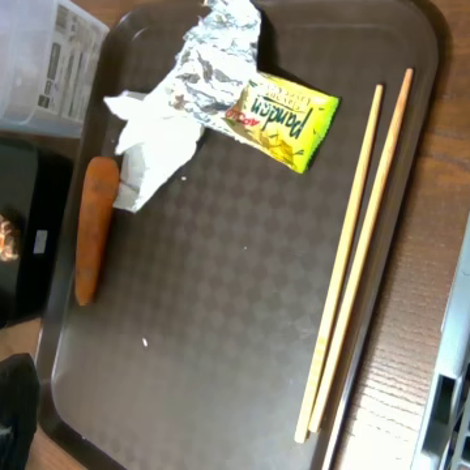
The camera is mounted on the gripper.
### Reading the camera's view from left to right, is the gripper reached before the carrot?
No.

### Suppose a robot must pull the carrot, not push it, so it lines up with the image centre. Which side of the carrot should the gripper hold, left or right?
Right.

